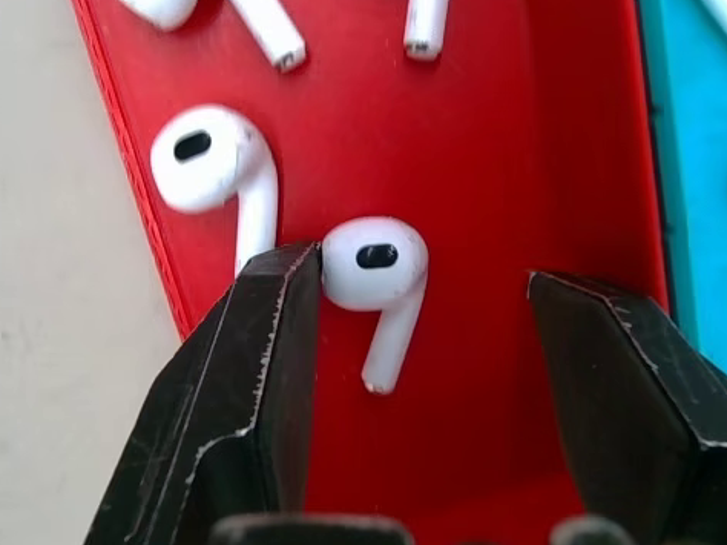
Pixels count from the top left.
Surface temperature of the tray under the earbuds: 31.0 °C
From the spot at pixel (601, 341), how far is the shallow red tray seen at (486, 186)? [centimetres] Format: JSON Answer: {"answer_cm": 3.7}
Tell me the distance from the camera to the shallow red tray seen at (486, 186). [centimetres] Format: JSON Answer: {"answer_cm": 10.5}
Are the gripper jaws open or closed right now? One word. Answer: Open
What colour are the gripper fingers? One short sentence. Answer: The gripper fingers are black.
Is the spot at pixel (675, 212) in excess of 4.1 centimeters from the lens? Format: JSON Answer: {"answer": true}
Tell me how far into the scene the tiny white earbud seen at (376, 281) sits, measured from the camera. [centimetres] Format: JSON Answer: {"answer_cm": 9.4}
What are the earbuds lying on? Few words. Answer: A red tray
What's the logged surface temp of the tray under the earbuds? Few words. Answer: 31.0 °C
